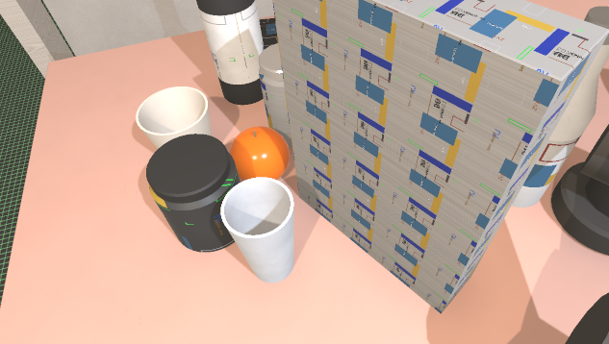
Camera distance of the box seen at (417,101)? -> Approximately 26.0 cm
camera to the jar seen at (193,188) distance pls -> Approximately 39.3 cm
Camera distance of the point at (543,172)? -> Approximately 43.1 cm
